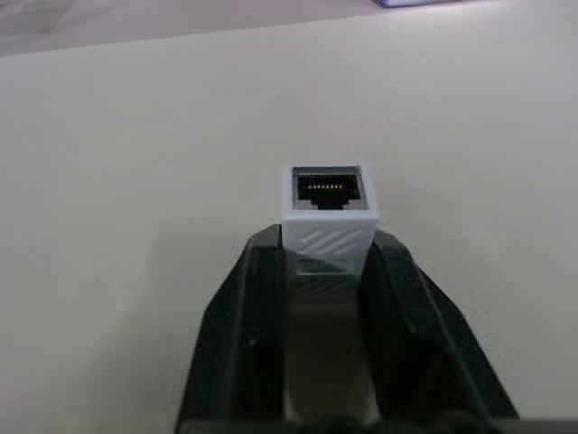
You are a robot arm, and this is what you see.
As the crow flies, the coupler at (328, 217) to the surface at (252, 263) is 0.02 m.
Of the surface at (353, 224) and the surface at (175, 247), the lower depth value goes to the surface at (353, 224).
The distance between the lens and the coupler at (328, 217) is 0.07 m.
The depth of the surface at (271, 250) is 0.08 m.
